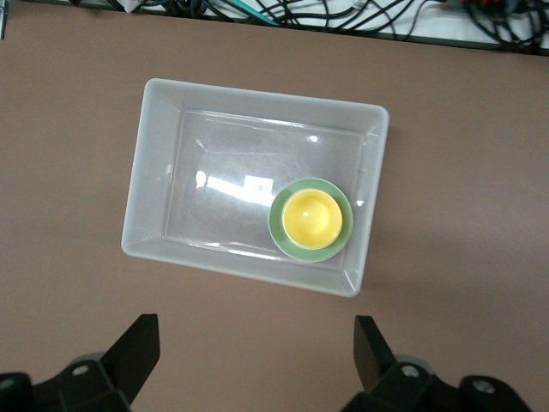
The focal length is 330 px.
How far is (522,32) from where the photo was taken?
48.3 cm

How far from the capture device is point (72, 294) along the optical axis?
559 mm

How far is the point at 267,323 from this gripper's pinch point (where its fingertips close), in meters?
0.380

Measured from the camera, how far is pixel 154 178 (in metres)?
0.497

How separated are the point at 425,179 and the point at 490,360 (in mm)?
286

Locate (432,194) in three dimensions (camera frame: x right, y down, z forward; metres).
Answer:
(0.234, -0.023, 0.498)

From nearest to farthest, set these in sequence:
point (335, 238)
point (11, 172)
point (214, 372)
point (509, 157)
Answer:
point (335, 238) → point (509, 157) → point (214, 372) → point (11, 172)

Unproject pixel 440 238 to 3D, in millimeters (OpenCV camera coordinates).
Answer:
(245, 43, 497)

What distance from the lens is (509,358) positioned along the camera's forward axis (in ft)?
1.598

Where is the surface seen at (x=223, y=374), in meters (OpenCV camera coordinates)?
(-0.087, 0.266, 0.533)

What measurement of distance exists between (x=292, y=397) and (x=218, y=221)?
0.303 metres

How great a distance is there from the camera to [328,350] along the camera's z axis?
51.6 centimetres

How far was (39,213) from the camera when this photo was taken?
565 millimetres

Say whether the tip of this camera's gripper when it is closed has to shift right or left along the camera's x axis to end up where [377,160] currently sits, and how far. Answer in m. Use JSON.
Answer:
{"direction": "right", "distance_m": 0.134}

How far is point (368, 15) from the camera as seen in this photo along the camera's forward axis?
507 mm

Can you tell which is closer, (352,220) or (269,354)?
(352,220)

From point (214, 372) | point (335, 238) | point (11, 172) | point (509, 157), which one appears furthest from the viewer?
point (11, 172)

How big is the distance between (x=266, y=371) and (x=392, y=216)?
31.3cm

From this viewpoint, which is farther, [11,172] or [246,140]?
[11,172]

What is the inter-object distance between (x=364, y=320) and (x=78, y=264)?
0.561 metres

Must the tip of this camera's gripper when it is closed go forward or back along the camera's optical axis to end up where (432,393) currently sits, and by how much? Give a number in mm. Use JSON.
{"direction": "back", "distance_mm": 66}

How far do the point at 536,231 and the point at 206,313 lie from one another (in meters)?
0.516

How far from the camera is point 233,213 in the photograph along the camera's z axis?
0.530 meters

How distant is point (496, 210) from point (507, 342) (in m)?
0.196

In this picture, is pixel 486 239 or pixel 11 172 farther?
pixel 11 172

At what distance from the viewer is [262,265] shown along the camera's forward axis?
1.595 feet

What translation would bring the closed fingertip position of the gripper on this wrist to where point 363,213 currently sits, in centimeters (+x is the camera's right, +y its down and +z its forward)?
(12.5, -5.7, 27.8)
